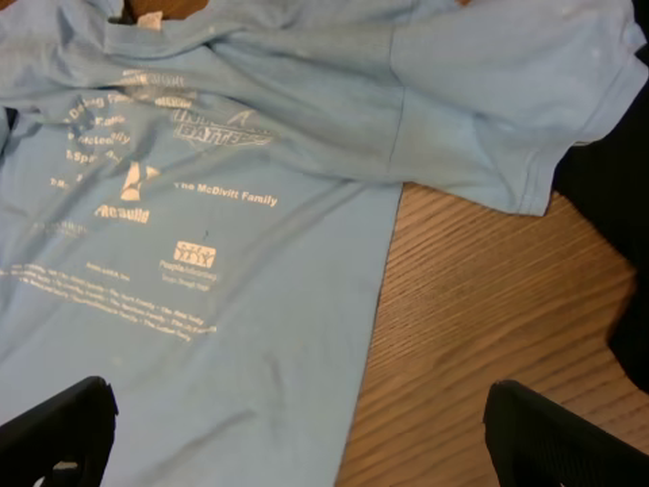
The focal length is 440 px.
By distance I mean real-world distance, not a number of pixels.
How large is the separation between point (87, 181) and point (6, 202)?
0.392 feet

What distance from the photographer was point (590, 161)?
286 mm

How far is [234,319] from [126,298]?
11.9 centimetres

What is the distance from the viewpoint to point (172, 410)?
0.391m

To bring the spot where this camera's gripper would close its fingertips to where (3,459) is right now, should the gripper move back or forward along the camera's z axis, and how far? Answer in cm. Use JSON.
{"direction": "back", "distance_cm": 3.6}

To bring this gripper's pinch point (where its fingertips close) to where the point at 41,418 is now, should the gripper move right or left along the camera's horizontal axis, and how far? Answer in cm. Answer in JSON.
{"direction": "left", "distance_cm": 4.1}

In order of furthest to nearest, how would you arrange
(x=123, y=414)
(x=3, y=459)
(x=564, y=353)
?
(x=123, y=414)
(x=564, y=353)
(x=3, y=459)

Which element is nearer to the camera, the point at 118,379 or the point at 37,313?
the point at 118,379

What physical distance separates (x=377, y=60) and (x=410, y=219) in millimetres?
124

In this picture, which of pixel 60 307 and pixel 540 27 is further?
pixel 60 307

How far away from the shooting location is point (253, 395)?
368 millimetres

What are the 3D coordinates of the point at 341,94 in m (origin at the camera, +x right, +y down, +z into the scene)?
(0.013, -0.119, 0.350)

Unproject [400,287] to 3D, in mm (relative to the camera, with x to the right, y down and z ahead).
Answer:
(57, 33, 334)

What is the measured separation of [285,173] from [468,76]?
0.155m

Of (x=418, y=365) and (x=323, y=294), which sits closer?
(x=418, y=365)

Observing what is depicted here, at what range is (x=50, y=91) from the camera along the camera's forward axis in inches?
17.33

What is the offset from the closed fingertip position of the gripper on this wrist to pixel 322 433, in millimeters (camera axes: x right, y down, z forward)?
(4, 116, 254)

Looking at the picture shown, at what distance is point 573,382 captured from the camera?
0.299 m

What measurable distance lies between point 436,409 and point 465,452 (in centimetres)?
3.5

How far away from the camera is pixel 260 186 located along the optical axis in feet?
1.219

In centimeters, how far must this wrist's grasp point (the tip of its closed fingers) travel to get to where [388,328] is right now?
24.9

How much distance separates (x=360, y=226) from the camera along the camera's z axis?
0.344 metres

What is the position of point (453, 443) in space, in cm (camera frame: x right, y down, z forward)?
(9.2, 14.3, 32.0)

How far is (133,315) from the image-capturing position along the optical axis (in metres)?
0.407

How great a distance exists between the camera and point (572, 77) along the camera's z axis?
0.915 ft

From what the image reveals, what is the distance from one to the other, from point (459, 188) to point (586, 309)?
114 mm

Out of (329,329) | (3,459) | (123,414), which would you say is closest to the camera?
(3,459)
